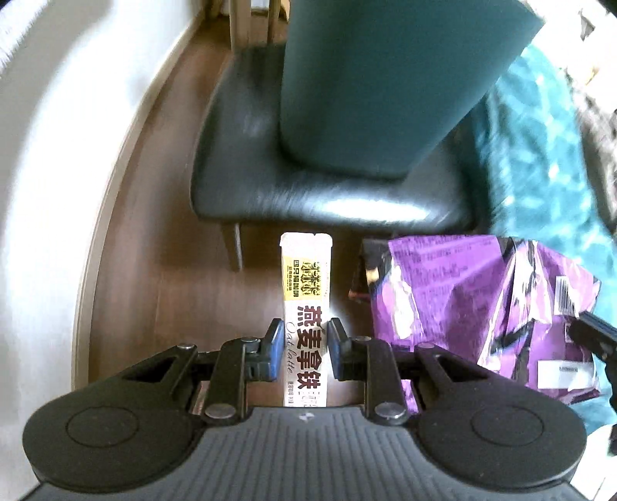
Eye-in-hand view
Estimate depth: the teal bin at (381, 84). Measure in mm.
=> Around 215 millimetres
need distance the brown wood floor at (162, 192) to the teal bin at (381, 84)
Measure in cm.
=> Around 75.1 centimetres
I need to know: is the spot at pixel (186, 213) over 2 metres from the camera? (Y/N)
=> N
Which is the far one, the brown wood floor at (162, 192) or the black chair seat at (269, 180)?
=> The brown wood floor
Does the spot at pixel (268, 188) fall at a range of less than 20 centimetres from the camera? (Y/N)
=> N
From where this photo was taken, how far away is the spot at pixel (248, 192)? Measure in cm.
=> Around 33.7 centimetres
